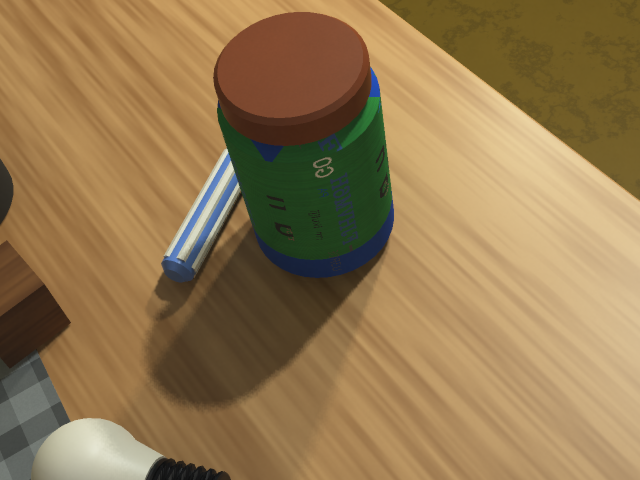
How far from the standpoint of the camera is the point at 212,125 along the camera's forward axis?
489 millimetres

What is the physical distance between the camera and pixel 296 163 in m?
0.35

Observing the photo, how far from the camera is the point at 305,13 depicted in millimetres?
372

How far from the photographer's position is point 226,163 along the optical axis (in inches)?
17.76

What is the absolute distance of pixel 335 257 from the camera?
0.41 m

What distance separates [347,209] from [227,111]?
2.58 inches

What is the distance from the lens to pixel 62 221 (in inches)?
18.33

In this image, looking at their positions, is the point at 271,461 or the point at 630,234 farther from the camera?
the point at 630,234

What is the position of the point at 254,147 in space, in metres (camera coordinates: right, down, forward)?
(-0.025, -0.035, 0.359)

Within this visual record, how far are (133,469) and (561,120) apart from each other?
105.7 centimetres

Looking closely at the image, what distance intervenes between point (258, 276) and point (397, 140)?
0.10 m

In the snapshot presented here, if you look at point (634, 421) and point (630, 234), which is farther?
point (630, 234)

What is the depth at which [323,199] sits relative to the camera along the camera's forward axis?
37.5cm

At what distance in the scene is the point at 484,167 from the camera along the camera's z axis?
1.477ft

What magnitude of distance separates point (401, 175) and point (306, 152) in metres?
0.11

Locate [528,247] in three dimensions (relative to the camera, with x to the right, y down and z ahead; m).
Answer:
(0.092, 0.003, 0.421)

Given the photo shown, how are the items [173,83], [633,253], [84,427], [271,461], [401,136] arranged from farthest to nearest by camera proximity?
1. [173,83]
2. [401,136]
3. [633,253]
4. [271,461]
5. [84,427]
